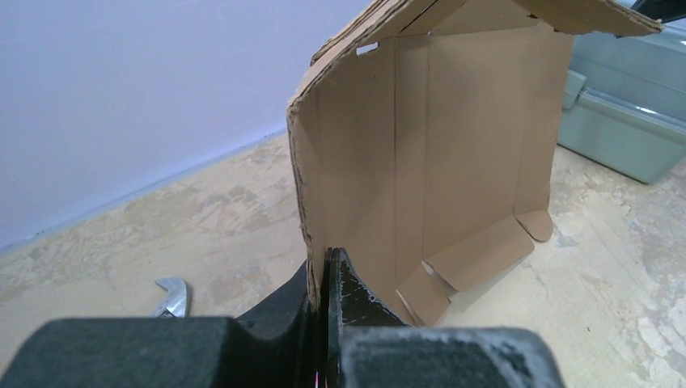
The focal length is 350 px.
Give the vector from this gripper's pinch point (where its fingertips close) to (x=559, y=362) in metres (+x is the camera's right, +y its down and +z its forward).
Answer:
(0.237, 0.156, 0.225)

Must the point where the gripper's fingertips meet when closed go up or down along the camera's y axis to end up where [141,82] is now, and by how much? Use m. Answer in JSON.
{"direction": "up", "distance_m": 0.190}

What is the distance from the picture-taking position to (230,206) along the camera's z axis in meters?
0.53

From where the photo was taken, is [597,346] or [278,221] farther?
[278,221]

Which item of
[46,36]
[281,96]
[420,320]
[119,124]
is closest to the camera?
[420,320]

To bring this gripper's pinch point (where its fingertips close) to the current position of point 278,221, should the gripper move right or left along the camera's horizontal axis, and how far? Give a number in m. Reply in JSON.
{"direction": "left", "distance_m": 0.095}

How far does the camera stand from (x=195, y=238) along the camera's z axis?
0.49m

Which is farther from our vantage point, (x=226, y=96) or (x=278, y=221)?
(x=226, y=96)

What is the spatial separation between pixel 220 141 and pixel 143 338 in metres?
0.64

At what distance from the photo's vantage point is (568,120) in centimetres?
57.2

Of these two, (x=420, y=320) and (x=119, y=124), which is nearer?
(x=420, y=320)

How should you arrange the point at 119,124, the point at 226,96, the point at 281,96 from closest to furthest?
the point at 119,124
the point at 226,96
the point at 281,96

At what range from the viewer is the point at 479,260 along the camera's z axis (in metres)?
0.43

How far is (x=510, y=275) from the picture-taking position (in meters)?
0.45

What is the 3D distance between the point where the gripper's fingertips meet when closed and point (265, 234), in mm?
365

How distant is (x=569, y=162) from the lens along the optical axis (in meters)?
0.59

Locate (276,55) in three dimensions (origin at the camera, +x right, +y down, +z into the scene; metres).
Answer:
(-0.125, -0.245, 0.598)

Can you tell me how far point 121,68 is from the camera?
0.47 meters

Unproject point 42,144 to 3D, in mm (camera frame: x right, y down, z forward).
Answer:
(-413, -71, 464)

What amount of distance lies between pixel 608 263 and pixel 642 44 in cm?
30.4

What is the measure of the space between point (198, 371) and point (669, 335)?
54.4cm

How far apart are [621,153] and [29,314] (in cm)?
85.7

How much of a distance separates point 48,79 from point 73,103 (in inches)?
1.47

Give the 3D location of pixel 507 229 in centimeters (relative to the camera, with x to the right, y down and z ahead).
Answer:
(21.8, 4.5, 47.5)

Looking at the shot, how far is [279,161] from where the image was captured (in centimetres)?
60.3

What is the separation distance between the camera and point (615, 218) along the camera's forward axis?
0.51 metres

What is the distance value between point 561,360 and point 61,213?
0.70 meters
